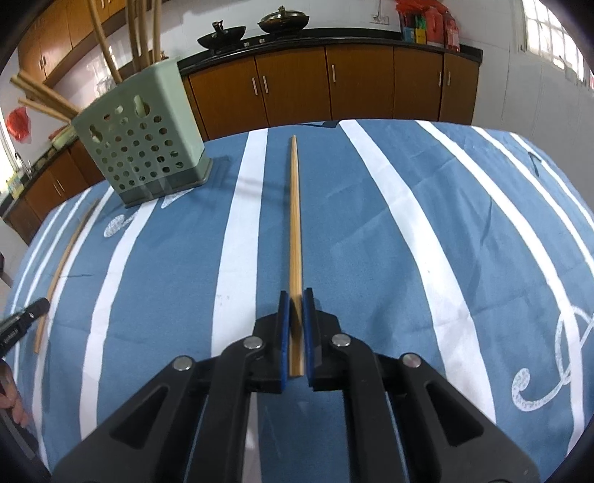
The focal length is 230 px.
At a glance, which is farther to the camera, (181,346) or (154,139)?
(154,139)

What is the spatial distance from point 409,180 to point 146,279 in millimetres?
250

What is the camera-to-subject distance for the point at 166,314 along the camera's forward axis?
0.134 meters

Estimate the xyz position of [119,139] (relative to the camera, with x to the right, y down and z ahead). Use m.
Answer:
(-0.185, -0.108, 0.167)

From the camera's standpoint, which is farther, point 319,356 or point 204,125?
point 204,125

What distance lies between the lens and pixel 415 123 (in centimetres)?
28.7

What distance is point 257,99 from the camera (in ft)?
3.559

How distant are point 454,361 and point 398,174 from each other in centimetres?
17.1

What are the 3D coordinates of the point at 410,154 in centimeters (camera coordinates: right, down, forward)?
(13.1, -10.0, 22.3)

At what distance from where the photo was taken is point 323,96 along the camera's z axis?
110.9 cm

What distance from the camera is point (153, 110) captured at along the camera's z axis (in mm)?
155

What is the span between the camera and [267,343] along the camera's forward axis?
0.078 meters

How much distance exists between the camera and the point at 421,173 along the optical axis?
0.198 metres

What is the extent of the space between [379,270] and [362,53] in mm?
1351

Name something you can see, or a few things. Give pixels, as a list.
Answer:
- thin stick [62, 260]

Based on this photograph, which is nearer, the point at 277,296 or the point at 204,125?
the point at 277,296

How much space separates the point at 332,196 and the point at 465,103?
5.910 feet

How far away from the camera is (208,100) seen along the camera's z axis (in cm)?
103.6
